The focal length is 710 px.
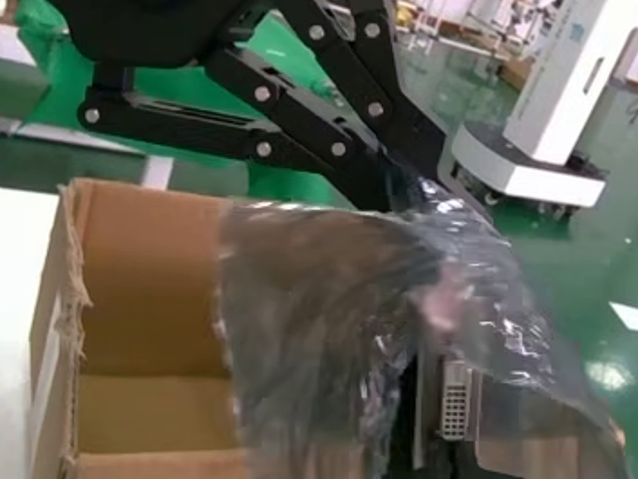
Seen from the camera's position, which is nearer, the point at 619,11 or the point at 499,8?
the point at 619,11

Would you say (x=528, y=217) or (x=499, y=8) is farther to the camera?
(x=499, y=8)

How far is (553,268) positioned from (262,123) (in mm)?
2806

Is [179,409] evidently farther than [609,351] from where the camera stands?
No

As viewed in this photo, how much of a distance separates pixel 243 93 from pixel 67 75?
117.2cm

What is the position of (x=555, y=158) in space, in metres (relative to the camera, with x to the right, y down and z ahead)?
(1.082, -0.371, 3.126)

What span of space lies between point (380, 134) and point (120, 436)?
1.309 feet

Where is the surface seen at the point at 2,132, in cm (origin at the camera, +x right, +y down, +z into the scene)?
(-103.7, -35.7, 246.7)

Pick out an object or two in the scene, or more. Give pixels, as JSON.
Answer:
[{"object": "bag", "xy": [337, 324]}]

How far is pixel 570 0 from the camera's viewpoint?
286.2 centimetres

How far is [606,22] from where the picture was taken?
277.4 cm

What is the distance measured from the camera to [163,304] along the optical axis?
55.2 cm

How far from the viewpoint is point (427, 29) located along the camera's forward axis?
556.3 centimetres

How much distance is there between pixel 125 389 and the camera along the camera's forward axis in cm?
56.7

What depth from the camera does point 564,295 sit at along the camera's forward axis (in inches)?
104.57

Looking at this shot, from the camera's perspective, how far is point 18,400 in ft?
1.763

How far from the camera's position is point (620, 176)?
4305 millimetres

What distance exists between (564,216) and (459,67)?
2.376 meters
